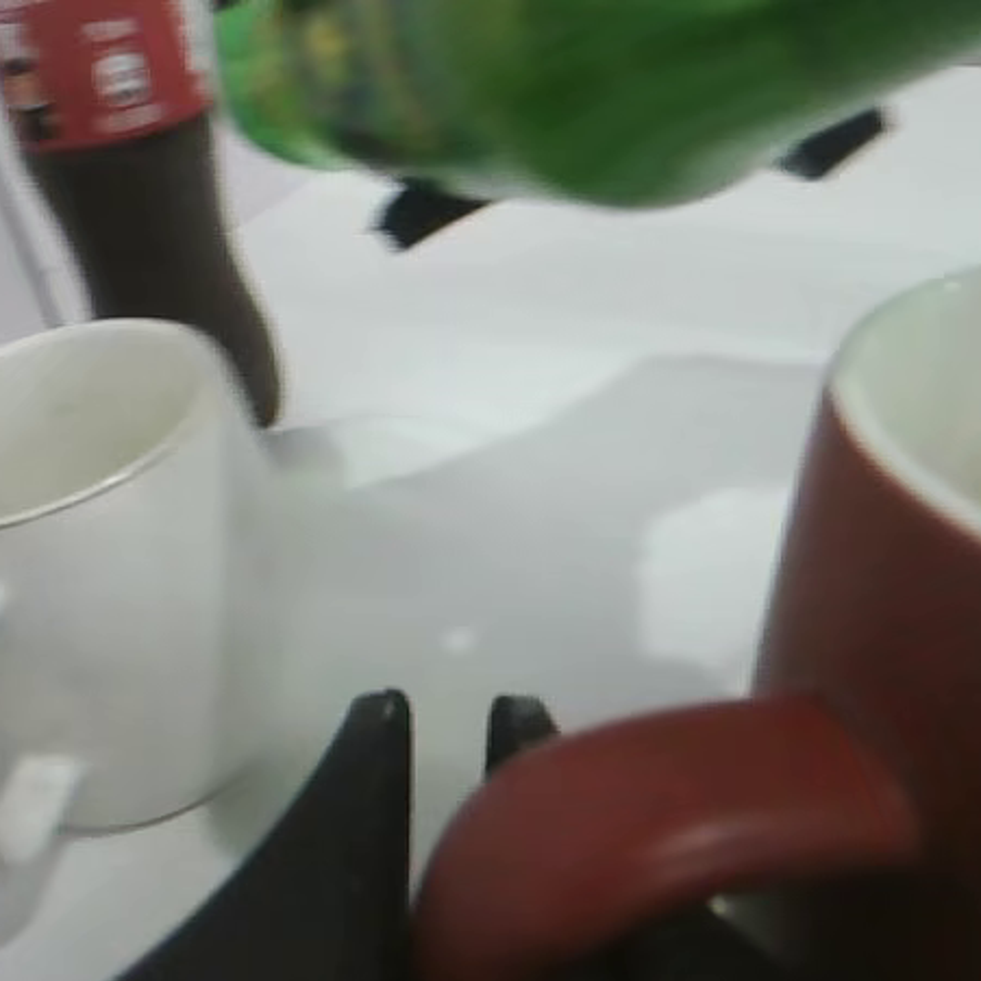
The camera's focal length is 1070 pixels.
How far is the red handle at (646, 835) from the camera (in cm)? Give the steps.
Actual size ≈ 3.4 cm
Edges: (413, 936), (865, 742)
Size in pixels = √((865 − 413)² + (936 − 742)²) = 492 px
Depth = focal length × actual size / size in pixels = 1070 × 3.4 / 492 = 7.4 cm
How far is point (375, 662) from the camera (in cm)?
26.6
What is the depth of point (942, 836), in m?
0.066
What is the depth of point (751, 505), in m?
0.291
